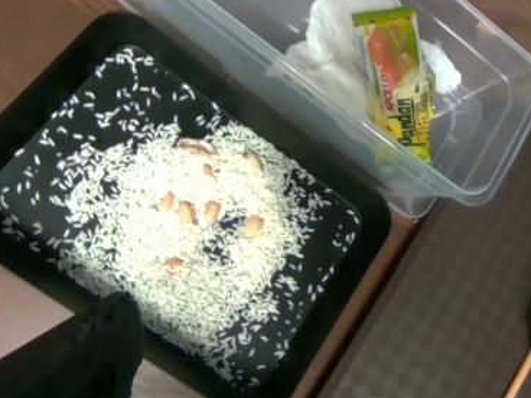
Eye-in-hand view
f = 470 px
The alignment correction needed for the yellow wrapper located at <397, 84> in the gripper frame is 0.054 meters to the right and 0.053 meters down.
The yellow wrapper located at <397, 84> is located 0.319 meters from the end effector's fingertips.
